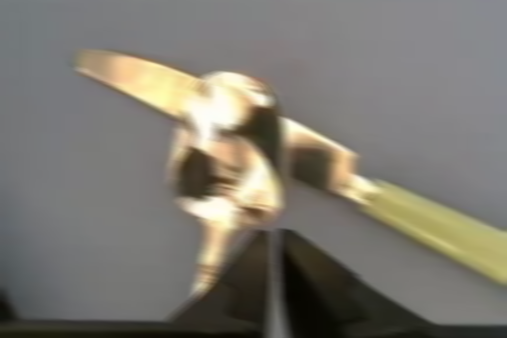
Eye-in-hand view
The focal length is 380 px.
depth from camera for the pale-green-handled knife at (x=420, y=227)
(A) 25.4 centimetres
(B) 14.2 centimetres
B
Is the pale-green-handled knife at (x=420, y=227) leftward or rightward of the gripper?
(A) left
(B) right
B
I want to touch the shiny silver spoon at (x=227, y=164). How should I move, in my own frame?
1.3 centimetres to the left, 1.8 centimetres up and 1.8 centimetres forward
